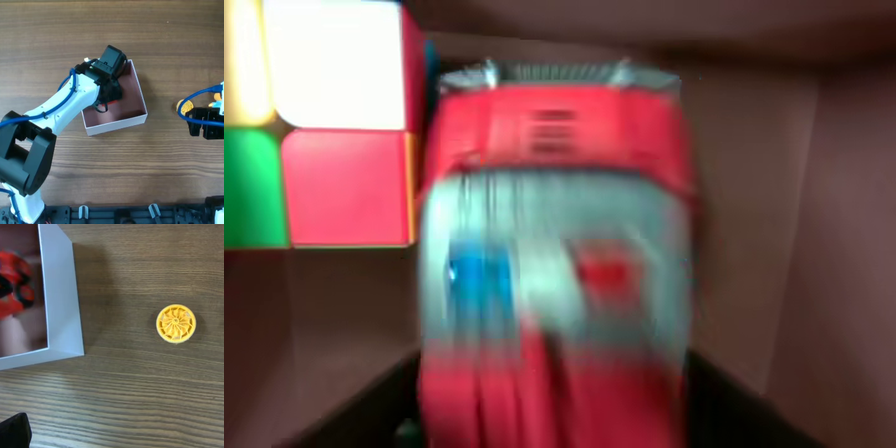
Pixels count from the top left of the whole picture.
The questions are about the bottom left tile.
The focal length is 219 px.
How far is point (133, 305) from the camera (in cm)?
32.5
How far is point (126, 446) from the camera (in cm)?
30.2
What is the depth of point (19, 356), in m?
0.26
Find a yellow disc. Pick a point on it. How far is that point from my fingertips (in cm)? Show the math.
Where the fingertips would meet: pixel (139, 424), depth ≈ 9.5 cm
Yellow disc: pixel (177, 323), depth ≈ 28.5 cm
Ahead = object depth - fingertip depth = 28.5 - 9.5 = 19.0 cm
Right of the fingertips ≈ 4.9 cm
Down from the fingertips ≈ -6.1 cm
Distance = √(ahead² + right² + down²) = √(19.0² + 4.9² + (-6.1)²) = 20.5 cm
